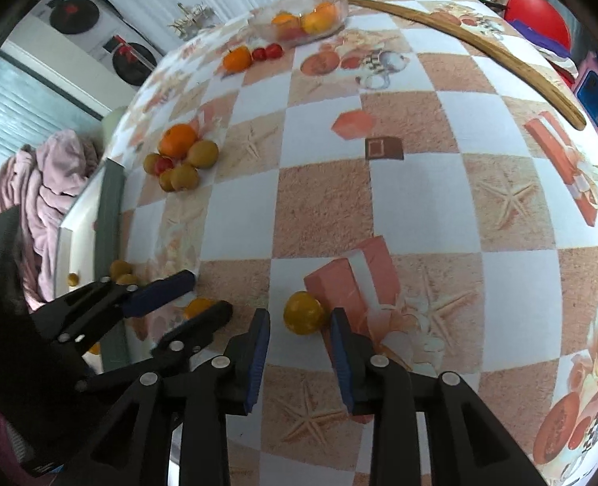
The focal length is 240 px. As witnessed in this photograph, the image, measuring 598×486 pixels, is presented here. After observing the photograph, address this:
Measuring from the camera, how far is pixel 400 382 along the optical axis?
0.063m

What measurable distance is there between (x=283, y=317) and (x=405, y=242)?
3.05 inches

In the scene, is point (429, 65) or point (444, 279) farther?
point (429, 65)

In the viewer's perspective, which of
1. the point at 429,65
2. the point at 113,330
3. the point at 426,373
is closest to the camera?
the point at 426,373

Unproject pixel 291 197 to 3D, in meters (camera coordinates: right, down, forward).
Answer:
(-0.005, -0.030, 0.160)

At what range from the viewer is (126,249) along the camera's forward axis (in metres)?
0.225

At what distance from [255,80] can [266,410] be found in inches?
11.90

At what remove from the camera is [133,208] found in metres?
0.242

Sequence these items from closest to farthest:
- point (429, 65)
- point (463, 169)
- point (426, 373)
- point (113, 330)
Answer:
point (426, 373), point (463, 169), point (429, 65), point (113, 330)

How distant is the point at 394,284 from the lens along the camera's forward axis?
12.1cm

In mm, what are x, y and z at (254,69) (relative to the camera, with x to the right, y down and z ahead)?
(-53, -210, 235)

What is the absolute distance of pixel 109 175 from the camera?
25.0 cm

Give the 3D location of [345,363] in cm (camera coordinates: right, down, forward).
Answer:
(1.7, 4.4, 8.0)

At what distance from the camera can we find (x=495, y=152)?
0.115 metres

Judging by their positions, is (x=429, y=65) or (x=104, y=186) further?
(x=104, y=186)

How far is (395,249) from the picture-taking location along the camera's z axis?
0.413 feet

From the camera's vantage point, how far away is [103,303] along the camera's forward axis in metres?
0.110

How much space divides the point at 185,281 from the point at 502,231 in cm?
20.8

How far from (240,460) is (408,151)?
9.49 inches

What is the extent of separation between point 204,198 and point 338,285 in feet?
0.438

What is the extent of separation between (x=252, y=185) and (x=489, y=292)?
0.171 meters

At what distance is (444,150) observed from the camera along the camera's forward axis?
12.9 cm
